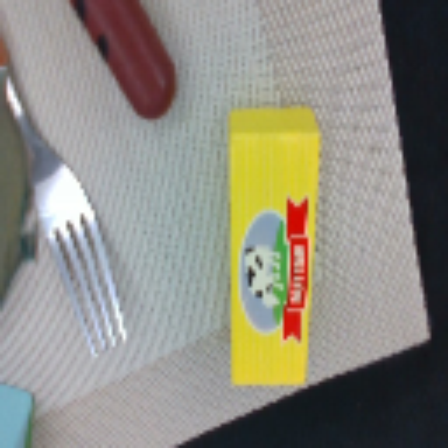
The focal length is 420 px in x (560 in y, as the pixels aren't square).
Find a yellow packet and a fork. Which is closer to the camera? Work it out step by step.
Yellow packet: pixel (274, 152), depth ≈ 17.1 cm
Fork: pixel (57, 197), depth ≈ 19.2 cm
Comparison: 17.1 < 19.2
Closer to the camera: yellow packet
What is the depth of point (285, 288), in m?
0.189
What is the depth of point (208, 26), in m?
0.178
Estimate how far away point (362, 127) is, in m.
0.194
